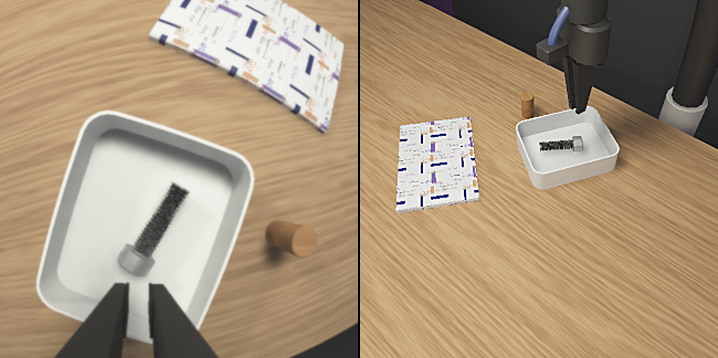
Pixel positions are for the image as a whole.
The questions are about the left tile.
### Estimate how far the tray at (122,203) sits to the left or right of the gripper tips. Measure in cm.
left: 1.6 cm

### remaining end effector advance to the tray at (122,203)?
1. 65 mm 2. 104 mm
2

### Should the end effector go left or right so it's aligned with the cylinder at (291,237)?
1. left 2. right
2

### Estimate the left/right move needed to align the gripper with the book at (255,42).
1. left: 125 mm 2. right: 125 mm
2

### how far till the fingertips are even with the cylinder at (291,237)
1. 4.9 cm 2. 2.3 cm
1

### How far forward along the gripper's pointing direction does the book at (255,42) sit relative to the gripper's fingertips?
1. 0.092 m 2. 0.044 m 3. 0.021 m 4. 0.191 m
1

